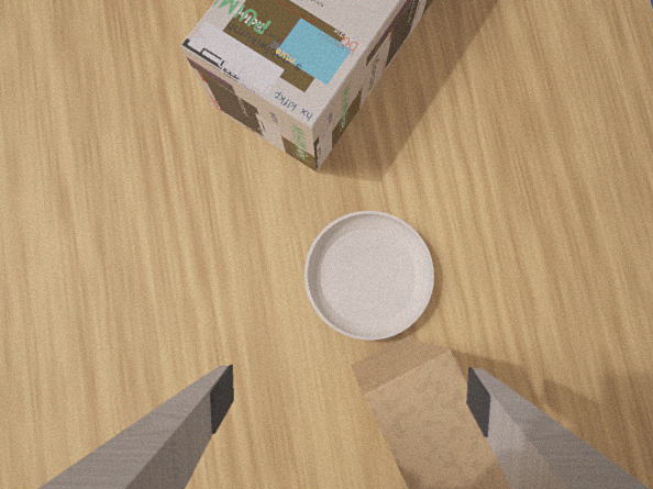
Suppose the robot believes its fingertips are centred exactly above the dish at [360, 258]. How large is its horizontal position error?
5.5 centimeters
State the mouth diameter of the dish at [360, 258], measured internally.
7.9 centimeters
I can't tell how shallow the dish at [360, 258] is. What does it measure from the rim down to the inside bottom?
1.0 centimeters
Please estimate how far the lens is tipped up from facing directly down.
10 degrees
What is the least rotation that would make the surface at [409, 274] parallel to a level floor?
1 degree
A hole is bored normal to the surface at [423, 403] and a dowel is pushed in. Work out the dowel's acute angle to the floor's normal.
0 degrees
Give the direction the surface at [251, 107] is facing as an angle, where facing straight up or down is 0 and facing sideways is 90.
90 degrees
